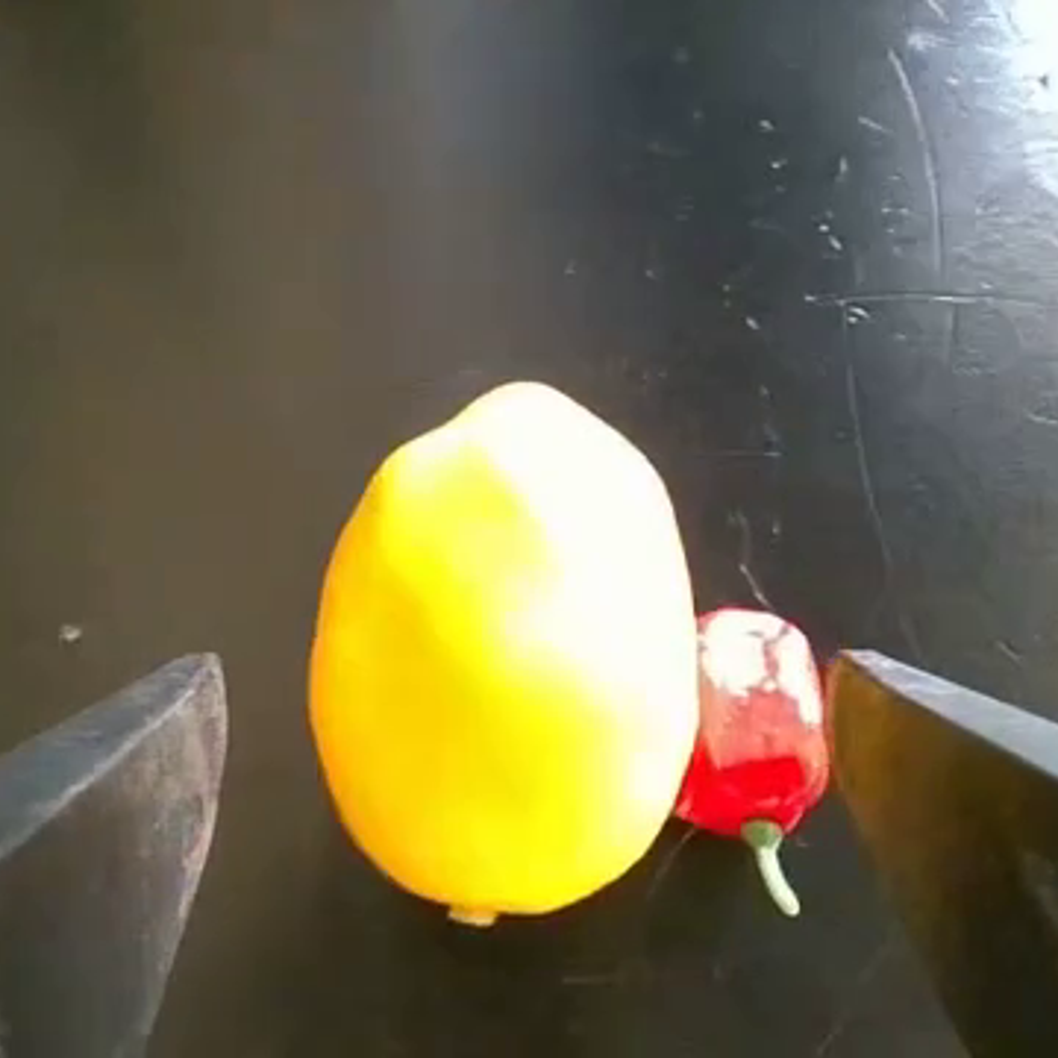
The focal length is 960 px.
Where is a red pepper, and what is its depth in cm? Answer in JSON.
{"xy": [753, 724], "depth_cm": 14.9}
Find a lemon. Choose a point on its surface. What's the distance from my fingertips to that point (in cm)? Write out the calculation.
Where the fingertips would meet: pixel (544, 695), depth ≈ 10.9 cm
Lemon: pixel (504, 653), depth ≈ 12.3 cm
Forward = object depth − fingertip depth = 12.3 − 10.9 = 1.4 cm
Right of the fingertips ≈ -0.4 cm
Down from the fingertips ≈ -0.3 cm
Distance = √(forward² + right² + down²) = √(1.4² + (-0.4)² + (-0.3)²) = 1.5 cm
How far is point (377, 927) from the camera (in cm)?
16.2
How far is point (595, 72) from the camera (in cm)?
22.3
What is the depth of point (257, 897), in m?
0.164
